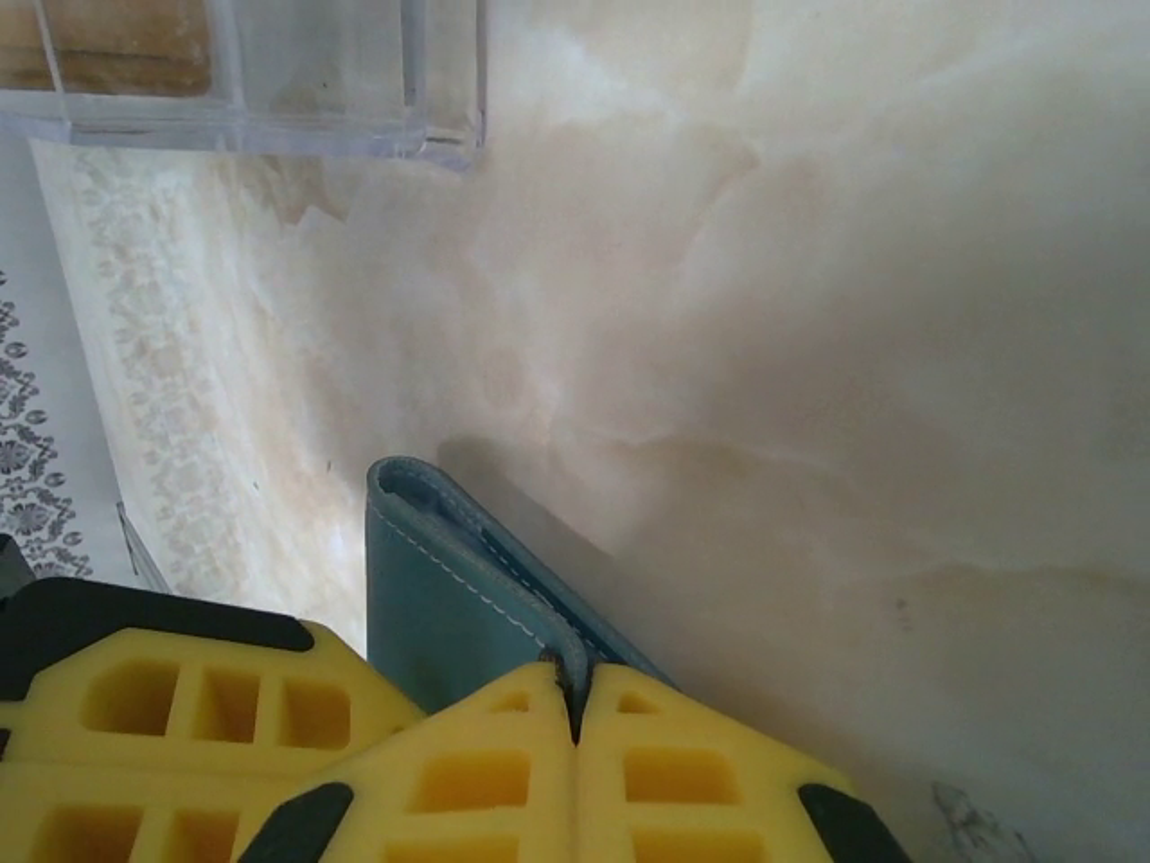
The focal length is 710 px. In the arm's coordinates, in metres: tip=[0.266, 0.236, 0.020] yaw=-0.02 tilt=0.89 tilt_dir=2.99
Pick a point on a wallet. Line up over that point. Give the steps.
Wallet: at (464, 606)
Going straight down, the gripper lands at: (630, 677)
Gap right in the image ≈ -0.024 m
Gap up in the image ≈ 0.005 m
Image right, in the arm's axes = (cos(yaw), sin(yaw)) = (cos(-0.02), sin(-0.02)) = (1.000, -0.020)
Image up, in the arm's axes = (-sin(yaw), cos(yaw)) = (0.020, 1.000)
Move = gap right × image right + gap up × image up = -0.024 × (1.000, -0.020) + 0.005 × (0.020, 1.000) = (-0.024, 0.005) m
Target = tip + move = (0.266, 0.236) + (-0.024, 0.005) = (0.242, 0.241) m
Distance to move = √((-0.024)² + 0.005²) = 0.025 m
Lined up before moving (within 0.02 m)? 0.025 ≥ 0.02, so no
